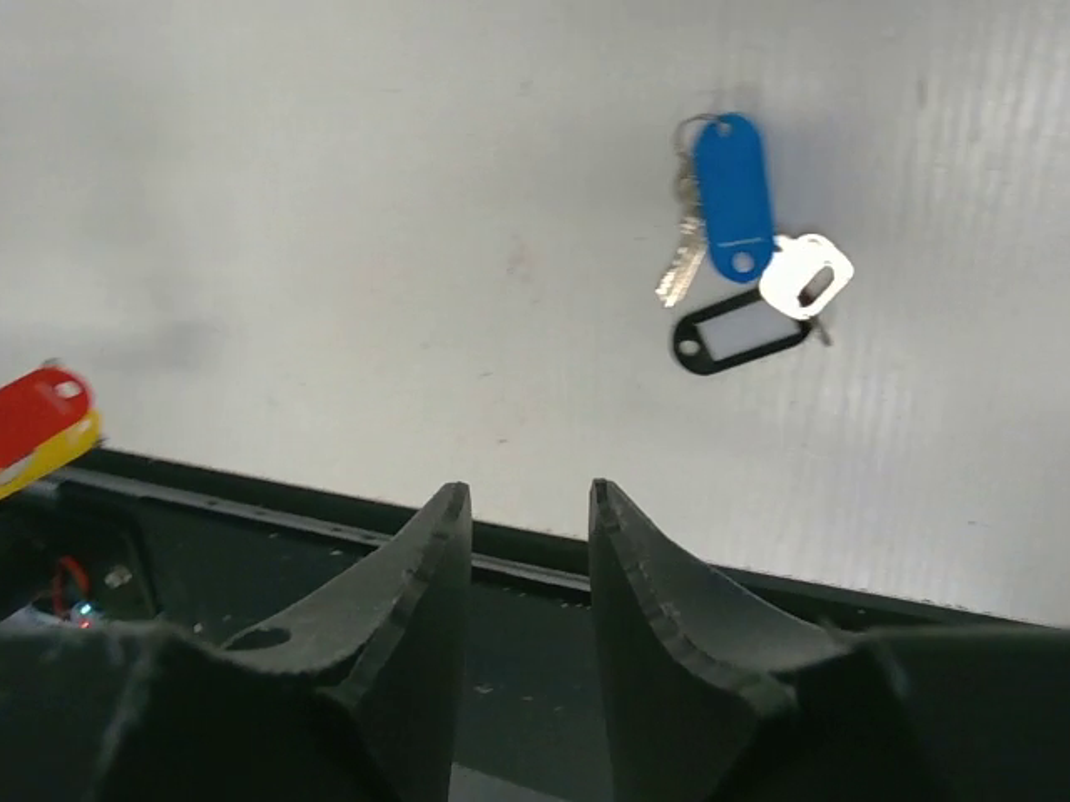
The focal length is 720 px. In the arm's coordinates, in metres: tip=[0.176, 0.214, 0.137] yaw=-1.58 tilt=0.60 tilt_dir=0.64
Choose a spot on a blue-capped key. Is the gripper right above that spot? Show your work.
Blue-capped key: at (728, 154)
Where the gripper would land: (663, 331)
Offset right in the image ≈ 0.018 m
Offset up in the image ≈ 0.059 m
Image right, in the arm's axes = (cos(yaw), sin(yaw)) = (cos(-1.58), sin(-1.58)) = (-0.009, -1.000)
Image up, in the arm's axes = (-sin(yaw), cos(yaw)) = (1.000, -0.009)
Move = offset right × image right + offset up × image up = 0.018 × (-0.009, -1.000) + 0.059 × (1.000, -0.009) = (0.059, -0.019) m
Target = tip + move = (0.176, 0.214) + (0.059, -0.019) = (0.235, 0.195) m
Length of the move = √(0.059² + (-0.019)²) = 0.062 m
Lined up (within 0.02 m)? 0.062 ≥ 0.02, so no
